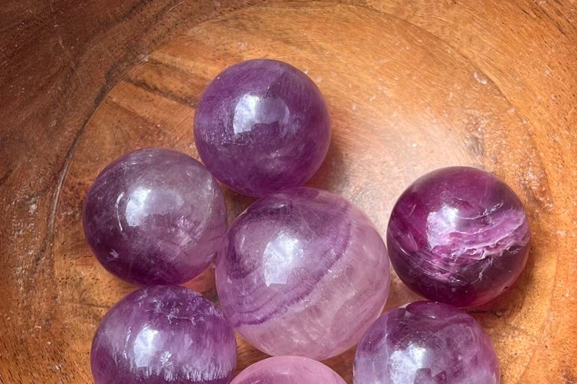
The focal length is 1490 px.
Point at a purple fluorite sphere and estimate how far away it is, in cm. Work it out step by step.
Pixel: (302, 273)
Edges: (217, 274), (389, 272)
Apparent size = sqrt((389 - 217)^2 + (274 - 272)^2) = 172 px
Physical size ≈ 3.5 cm
Distance = focal length * physical size / apparent size = 1490 * 3.5 / 172 = 30.3 cm
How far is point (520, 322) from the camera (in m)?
0.317
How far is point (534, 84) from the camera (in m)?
0.315
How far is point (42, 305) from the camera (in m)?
0.321
